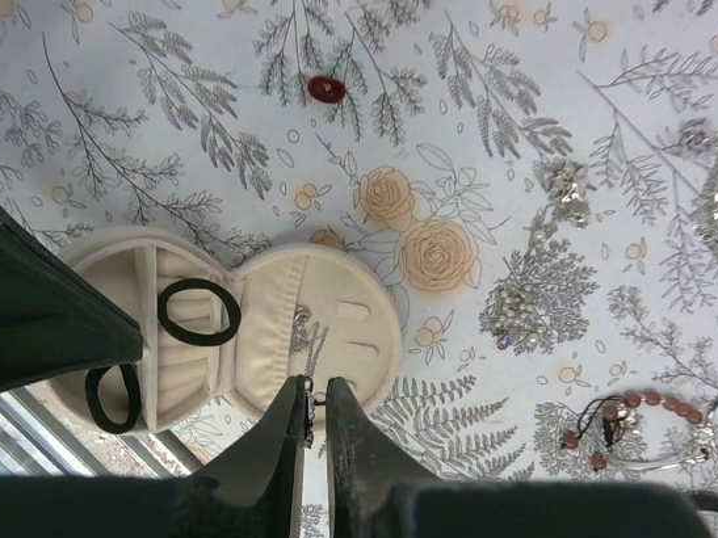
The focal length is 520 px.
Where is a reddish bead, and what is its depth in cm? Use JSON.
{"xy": [328, 91], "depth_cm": 24.5}
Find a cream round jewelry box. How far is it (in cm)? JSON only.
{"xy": [319, 315], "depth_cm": 26.5}
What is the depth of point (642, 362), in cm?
27.6
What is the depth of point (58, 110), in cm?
26.2
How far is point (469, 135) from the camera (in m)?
0.253
